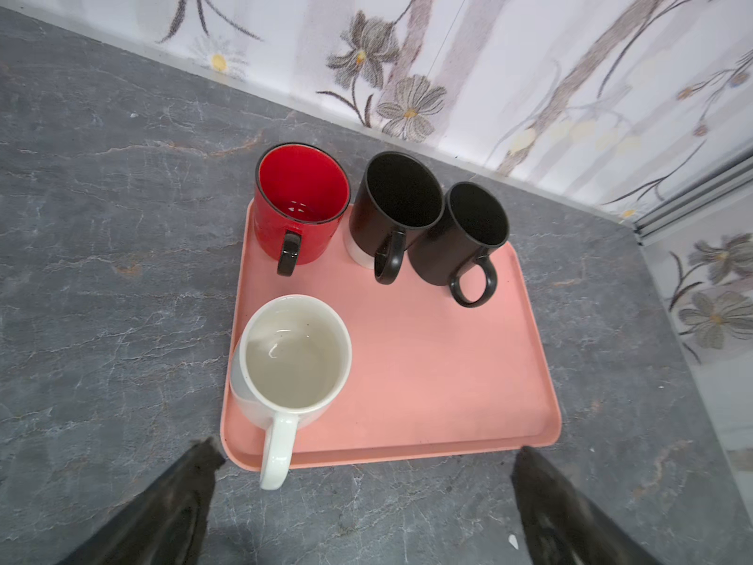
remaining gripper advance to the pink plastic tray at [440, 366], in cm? 22.1
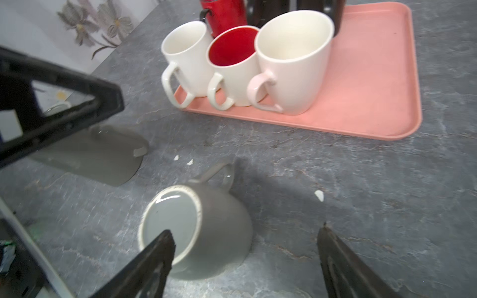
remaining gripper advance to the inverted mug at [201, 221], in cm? 2.2
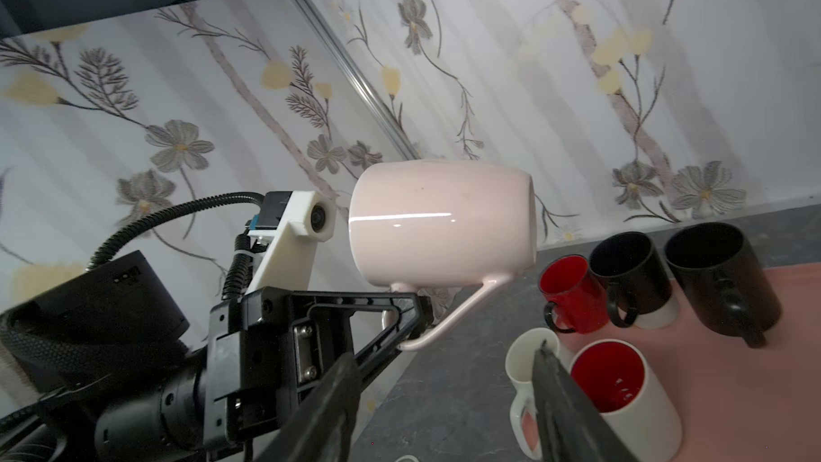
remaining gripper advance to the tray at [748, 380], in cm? 13.4
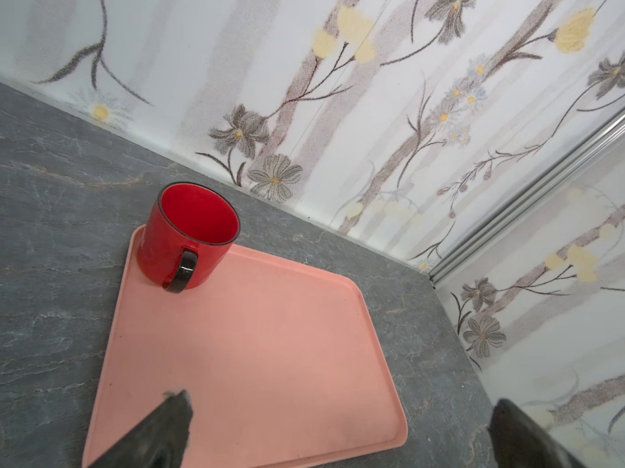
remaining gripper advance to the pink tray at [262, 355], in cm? 21.0
